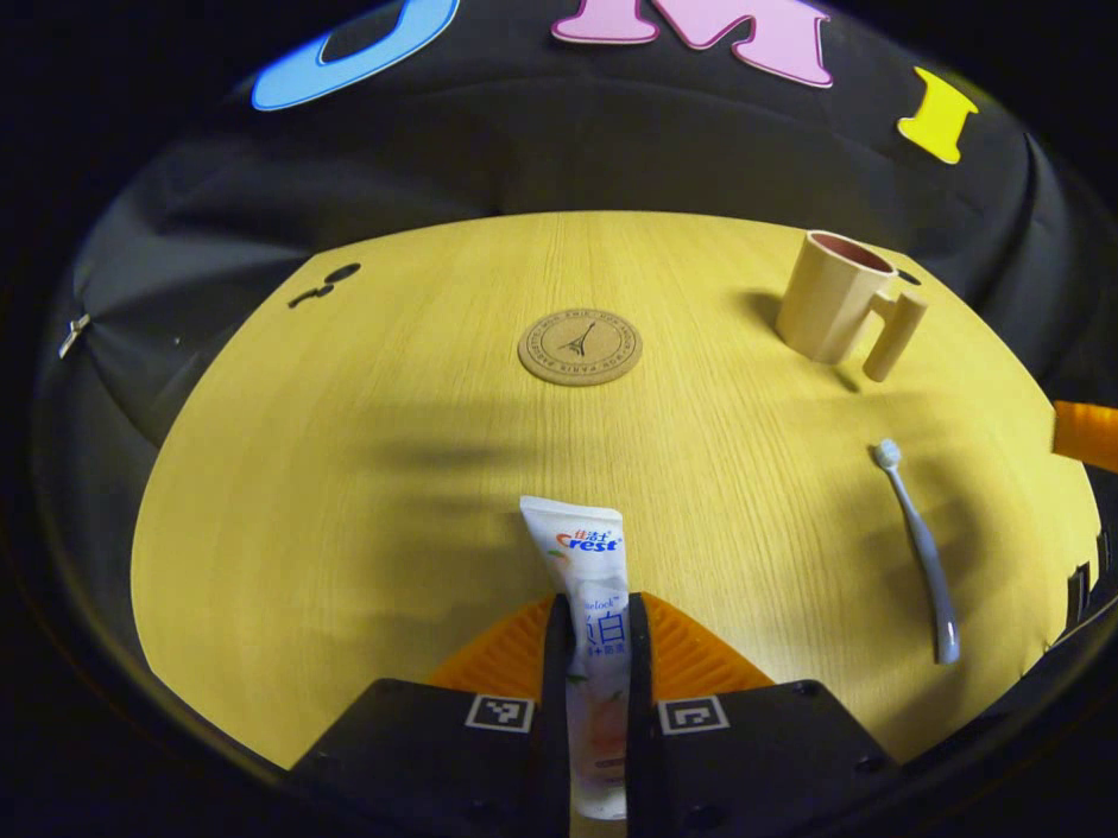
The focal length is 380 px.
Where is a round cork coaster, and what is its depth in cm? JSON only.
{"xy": [580, 346], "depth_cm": 27.4}
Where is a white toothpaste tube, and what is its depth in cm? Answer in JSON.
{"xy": [580, 532], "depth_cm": 14.5}
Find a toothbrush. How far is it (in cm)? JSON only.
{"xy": [885, 452], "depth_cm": 21.0}
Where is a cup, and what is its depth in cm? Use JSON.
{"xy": [833, 298], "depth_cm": 22.6}
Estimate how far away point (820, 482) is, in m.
0.208
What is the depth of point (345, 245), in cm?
43.5
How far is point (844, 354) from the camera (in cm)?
26.5
